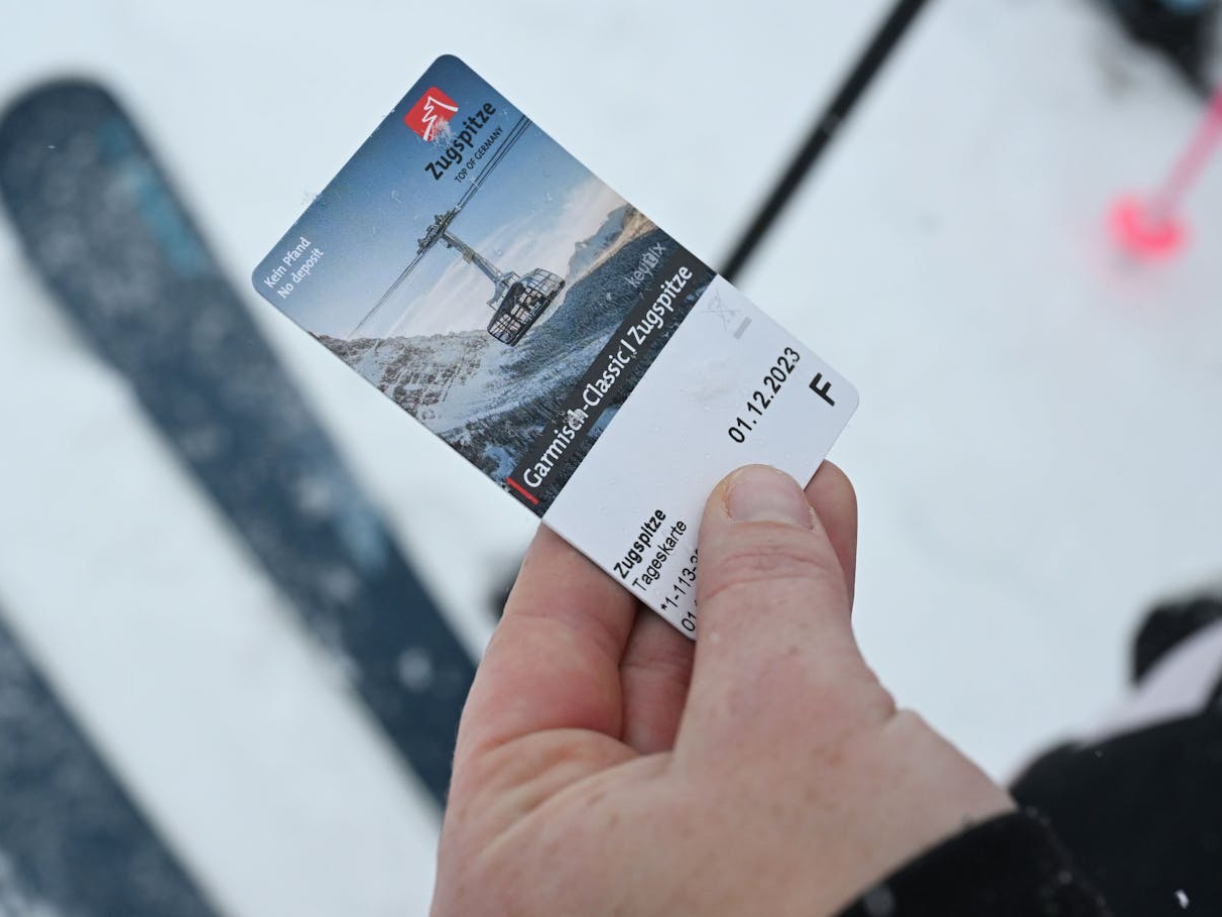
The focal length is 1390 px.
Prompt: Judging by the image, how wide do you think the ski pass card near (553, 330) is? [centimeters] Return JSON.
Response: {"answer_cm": 4.5}

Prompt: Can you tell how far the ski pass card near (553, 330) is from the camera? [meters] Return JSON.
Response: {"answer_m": 0.209}

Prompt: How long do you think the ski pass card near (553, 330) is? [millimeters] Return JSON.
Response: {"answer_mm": 84}

